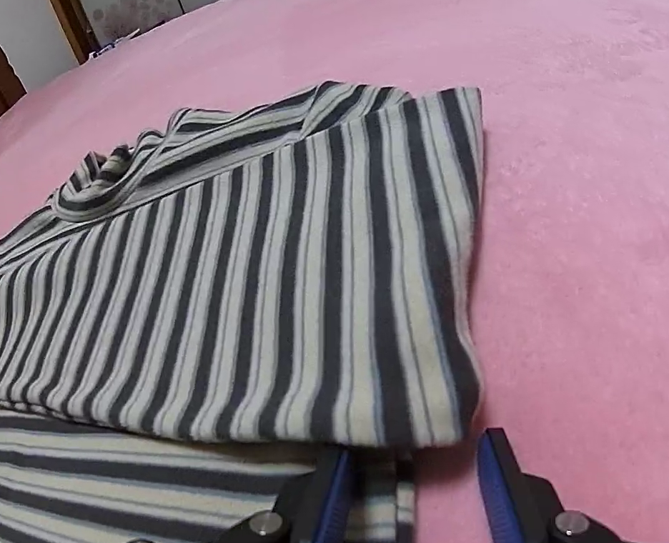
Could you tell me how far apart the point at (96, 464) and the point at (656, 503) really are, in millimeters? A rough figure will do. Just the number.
194
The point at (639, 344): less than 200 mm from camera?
Yes.
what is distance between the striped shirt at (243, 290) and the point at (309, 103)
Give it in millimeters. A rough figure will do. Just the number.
133
